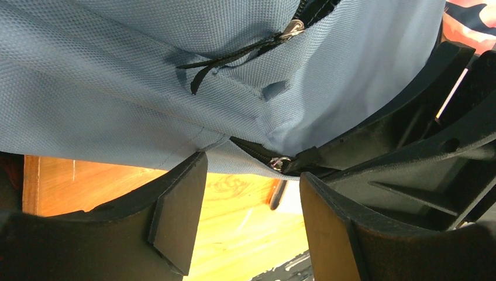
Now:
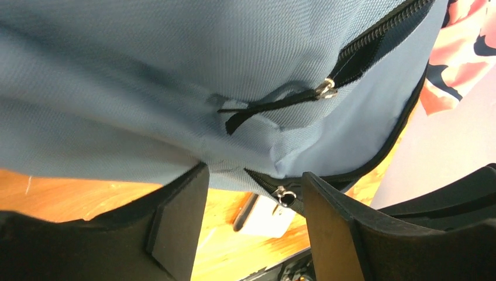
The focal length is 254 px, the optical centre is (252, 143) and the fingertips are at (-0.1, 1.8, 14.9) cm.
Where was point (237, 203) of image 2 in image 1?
[271, 181]
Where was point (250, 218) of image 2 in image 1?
[284, 196]
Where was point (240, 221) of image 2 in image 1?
[276, 200]
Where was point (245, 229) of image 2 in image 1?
[282, 207]
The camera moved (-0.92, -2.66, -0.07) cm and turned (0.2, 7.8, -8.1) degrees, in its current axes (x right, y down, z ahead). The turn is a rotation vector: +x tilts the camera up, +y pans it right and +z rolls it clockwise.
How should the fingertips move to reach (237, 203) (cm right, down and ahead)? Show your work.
Same point in image 1: (271, 181)
Lens distortion: small
With the camera's turn undone = (271, 181) rotated by (-0.2, -7.8, 8.1) degrees = (231, 182)
Shift in y = 182 - 203 = -21 px
Pixels from centre = 182 - 143 = 39 px
Depth = (focal length * move down - pixels from centre * move ahead) / shift = (254 * (-2.66) - 39 * (-0.07)) / (-21) = (-675.64 - (-2.73)) / (-21) = -672.91 / (-21) = 32.0 cm
Right of the camera = (x - centre x) * depth / focal length = (237 - 252) * 32.0 / 254 = -1.9 cm
Down from the camera = (y - centre y) * depth / focal length = (203 - 143) * 32.0 / 254 = 7.6 cm
From the fingertips = (right, down, depth) - fingertips = (-1.9, 7.6, 32.0) - (-0.1, 1.8, 14.9) = (-1.8, 5.8, 17.1) cm
Would closing now pinch that exact spot? no
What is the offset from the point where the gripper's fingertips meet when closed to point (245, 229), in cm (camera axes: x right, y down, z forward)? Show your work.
Same point in image 1: (282, 207)
Lens distortion: small
With the camera's turn undone = (282, 207) rotated by (-0.2, -7.8, 8.1) degrees = (238, 209)
Shift in y = 209 - 229 = -20 px
Pixels from centre = 209 - 143 = 66 px
Depth = (focal length * move down - pixels from centre * move ahead) / shift = (254 * (-2.66) - 66 * (-0.07)) / (-20) = (-675.64 - (-4.62)) / (-20) = -671.02 / (-20) = 33.6 cm
Right of the camera ~ -0.9 cm
Down from the camera ~ 11.5 cm
From the fingertips = (right, down, depth) - fingertips = (-0.9, 11.5, 33.6) - (-0.1, 1.8, 14.9) = (-0.8, 9.7, 18.7) cm
Would closing now pinch that exact spot? no
